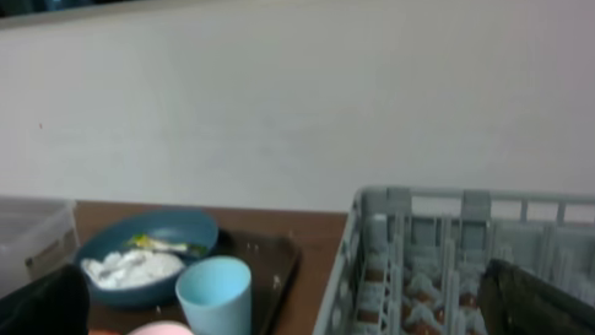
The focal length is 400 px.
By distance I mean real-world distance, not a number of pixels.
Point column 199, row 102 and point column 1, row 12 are 0.505 meters apart.
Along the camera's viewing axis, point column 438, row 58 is 0.556 meters out.
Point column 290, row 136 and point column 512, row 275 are 0.572 meters apart.
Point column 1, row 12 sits 0.774 meters from the camera.
